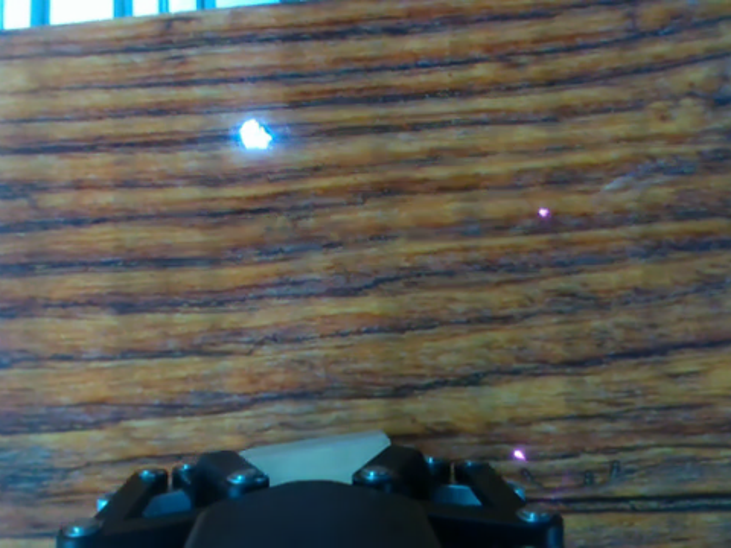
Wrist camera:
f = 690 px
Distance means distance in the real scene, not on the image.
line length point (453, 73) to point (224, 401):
0.18 m
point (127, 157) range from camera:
0.31 m
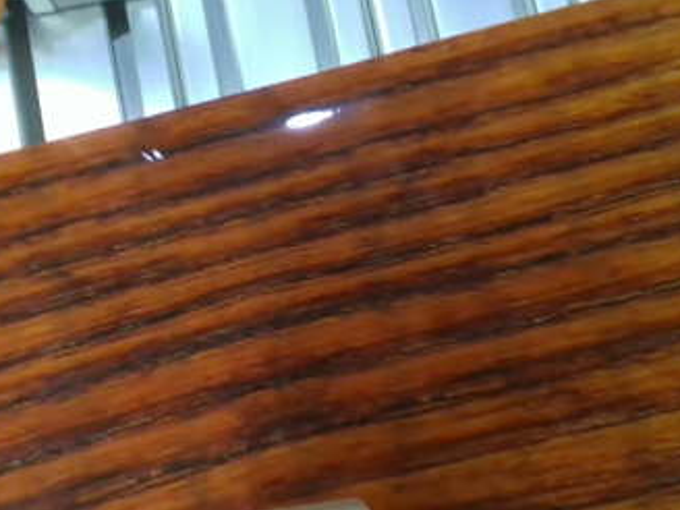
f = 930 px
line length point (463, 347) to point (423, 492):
0.05 m
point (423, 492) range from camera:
0.34 m
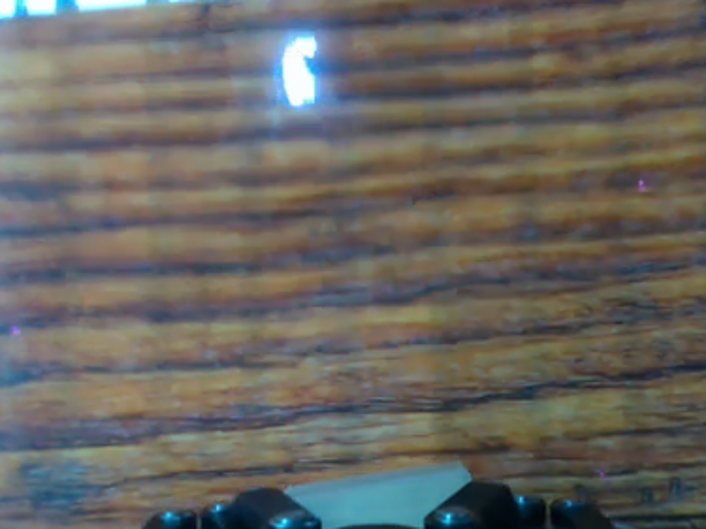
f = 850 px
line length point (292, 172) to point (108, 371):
0.12 m
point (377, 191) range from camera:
0.37 m
